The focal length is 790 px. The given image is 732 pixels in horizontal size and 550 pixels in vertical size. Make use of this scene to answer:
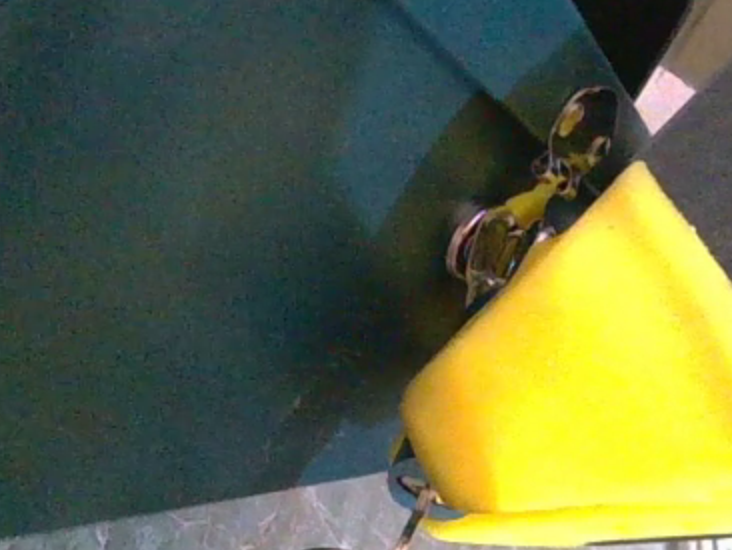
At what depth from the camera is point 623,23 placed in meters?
0.144

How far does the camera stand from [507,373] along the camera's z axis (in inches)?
3.19

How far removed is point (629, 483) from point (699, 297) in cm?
2.0

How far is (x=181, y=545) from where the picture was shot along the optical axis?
0.183 meters

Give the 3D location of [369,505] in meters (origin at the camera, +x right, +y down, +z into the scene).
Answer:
(0.001, 0.075, 0.254)

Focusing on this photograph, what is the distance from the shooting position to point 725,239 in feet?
0.268

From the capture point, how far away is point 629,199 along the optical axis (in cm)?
8.2

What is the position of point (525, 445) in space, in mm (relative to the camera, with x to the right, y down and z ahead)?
(16, 17, 80)

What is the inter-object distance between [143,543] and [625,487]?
0.420 feet

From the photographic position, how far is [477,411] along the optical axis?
81mm

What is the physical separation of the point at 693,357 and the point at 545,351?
1.4 cm

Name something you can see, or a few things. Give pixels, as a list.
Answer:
- blue painted tin (87, 171)
- thin metal key (405, 543)

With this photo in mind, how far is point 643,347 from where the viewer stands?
0.079 meters

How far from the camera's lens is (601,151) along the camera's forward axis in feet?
0.364
